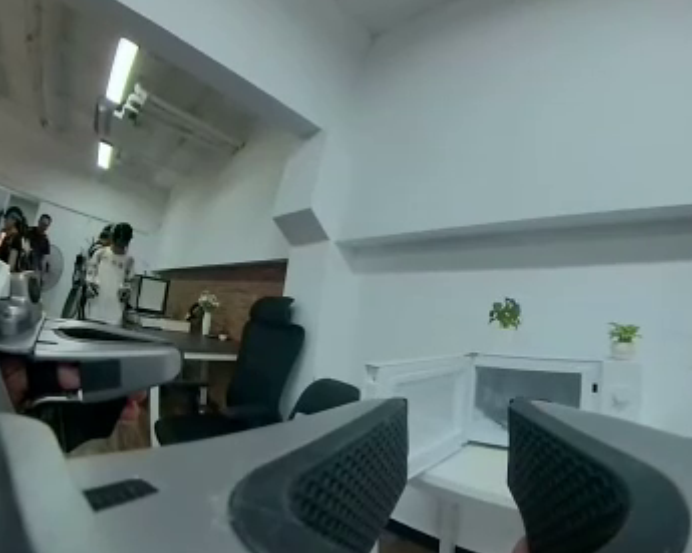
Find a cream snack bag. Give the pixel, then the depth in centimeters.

I'd need a view that shows the cream snack bag, and this one doesn't.

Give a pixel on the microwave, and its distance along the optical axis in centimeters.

(526, 387), 86 centimeters

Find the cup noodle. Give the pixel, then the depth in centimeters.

I can't find the cup noodle in this picture.

